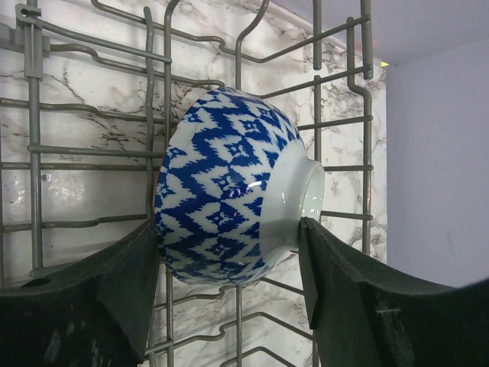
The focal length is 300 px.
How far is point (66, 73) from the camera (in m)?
0.157
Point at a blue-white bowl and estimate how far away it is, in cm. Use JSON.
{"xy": [238, 183], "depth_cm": 12.5}
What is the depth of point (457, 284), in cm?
41.0
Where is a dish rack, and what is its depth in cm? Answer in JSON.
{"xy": [33, 43], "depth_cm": 13.9}
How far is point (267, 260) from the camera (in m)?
0.142
